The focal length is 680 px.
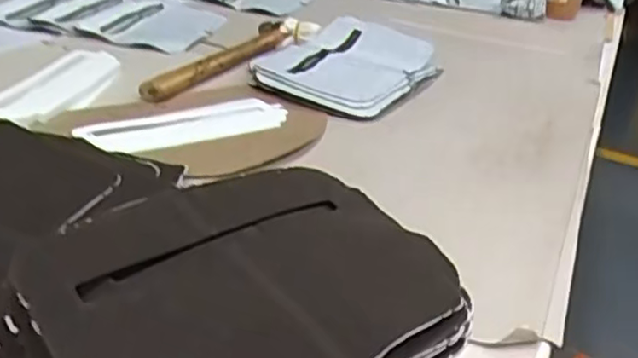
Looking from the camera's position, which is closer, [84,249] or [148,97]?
[84,249]

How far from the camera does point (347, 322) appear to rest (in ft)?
1.019

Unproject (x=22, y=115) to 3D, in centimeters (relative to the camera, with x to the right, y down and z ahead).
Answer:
(-24.3, -5.2, 56.0)

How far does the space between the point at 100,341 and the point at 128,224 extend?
7.5cm

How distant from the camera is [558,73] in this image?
956 mm

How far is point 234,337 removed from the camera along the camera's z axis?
29.0cm

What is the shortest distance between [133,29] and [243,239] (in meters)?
0.582

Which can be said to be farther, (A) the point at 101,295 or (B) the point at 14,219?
(B) the point at 14,219

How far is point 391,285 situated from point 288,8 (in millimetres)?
865

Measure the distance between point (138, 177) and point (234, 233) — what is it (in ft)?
0.460

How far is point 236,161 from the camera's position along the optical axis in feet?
1.776

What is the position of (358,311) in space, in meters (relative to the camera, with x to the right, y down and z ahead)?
(0.018, 0.062, 0.318)

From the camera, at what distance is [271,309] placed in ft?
1.005

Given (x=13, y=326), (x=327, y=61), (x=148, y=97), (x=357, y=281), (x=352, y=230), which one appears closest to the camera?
(x=13, y=326)

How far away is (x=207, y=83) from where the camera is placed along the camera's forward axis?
68.5cm

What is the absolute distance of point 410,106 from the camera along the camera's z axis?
0.693m

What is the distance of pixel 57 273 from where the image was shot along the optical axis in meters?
0.292

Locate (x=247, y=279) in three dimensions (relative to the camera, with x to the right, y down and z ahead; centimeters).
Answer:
(-3.3, 4.6, 31.7)

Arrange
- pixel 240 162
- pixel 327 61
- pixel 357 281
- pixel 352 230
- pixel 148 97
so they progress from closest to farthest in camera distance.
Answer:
pixel 357 281
pixel 352 230
pixel 240 162
pixel 148 97
pixel 327 61

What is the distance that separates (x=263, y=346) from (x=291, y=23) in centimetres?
66.1

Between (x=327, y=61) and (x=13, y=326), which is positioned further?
(x=327, y=61)

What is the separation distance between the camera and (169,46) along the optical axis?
81.0 cm

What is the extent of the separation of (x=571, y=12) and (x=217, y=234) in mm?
1099
